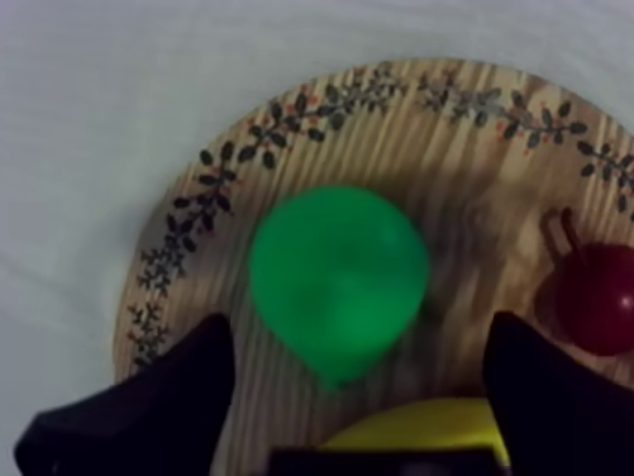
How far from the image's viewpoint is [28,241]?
0.254 metres

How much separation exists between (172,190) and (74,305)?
0.316 ft

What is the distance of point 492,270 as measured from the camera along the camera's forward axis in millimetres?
223

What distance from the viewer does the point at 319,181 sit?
224mm

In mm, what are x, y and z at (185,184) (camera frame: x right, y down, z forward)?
(-62, -25, 225)

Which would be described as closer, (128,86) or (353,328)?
(353,328)

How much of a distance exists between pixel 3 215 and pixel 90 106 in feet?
0.294

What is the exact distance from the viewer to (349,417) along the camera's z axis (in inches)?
9.28

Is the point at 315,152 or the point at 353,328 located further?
the point at 315,152

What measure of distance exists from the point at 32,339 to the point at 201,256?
134 mm

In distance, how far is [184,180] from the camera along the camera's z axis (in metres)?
0.225

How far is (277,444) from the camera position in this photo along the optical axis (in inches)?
9.39

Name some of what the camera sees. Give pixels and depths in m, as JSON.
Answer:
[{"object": "pear", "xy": [338, 279], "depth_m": 0.171}, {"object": "red fruit", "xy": [604, 298], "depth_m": 0.177}]

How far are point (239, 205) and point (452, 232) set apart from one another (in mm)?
100

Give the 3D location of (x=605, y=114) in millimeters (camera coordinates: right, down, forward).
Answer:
(138, -60, 201)

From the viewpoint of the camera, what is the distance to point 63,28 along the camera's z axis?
244 millimetres

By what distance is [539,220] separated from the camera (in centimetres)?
21.6

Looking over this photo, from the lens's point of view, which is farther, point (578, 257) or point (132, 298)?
point (132, 298)
